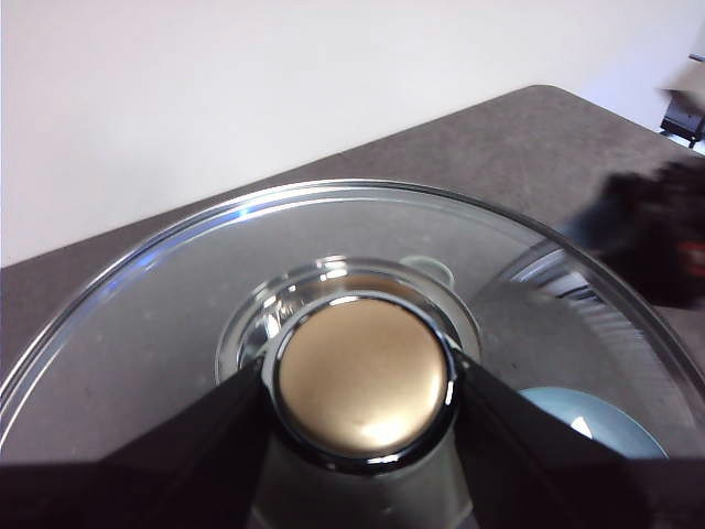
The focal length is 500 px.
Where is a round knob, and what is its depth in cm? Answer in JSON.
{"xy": [364, 375], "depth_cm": 9.9}
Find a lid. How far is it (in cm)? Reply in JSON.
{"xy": [130, 353], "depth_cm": 17.7}
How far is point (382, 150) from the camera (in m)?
0.953
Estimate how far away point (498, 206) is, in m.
0.197
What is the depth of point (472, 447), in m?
0.106
